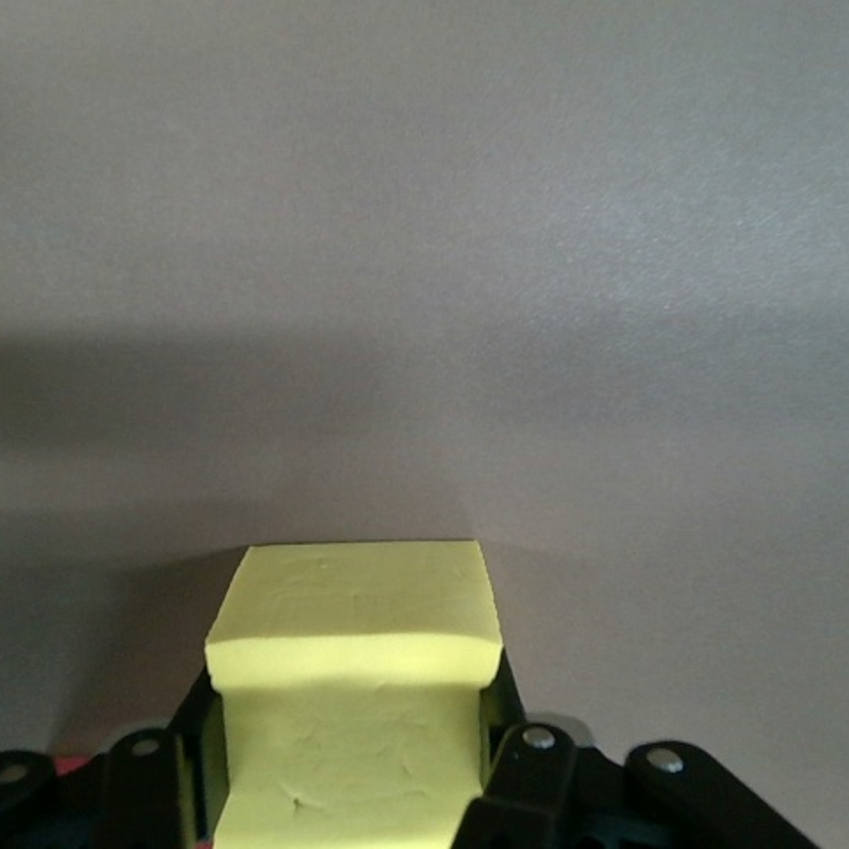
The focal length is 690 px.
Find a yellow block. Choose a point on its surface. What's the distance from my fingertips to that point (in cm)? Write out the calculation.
Where the fingertips would meet: pixel (358, 676), depth ≈ 16.4 cm
Yellow block: pixel (354, 653), depth ≈ 13.5 cm
Forward = object depth - fingertip depth = 13.5 - 16.4 = -2.9 cm
Right of the fingertips ≈ 0.1 cm
Down from the fingertips ≈ -1.5 cm
Straight-line distance = √(forward² + right² + down²) = √((-2.9)² + 0.1² + (-1.5)²) = 3.3 cm
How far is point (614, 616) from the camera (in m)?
0.20
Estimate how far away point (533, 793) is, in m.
0.10
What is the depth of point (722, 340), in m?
0.18
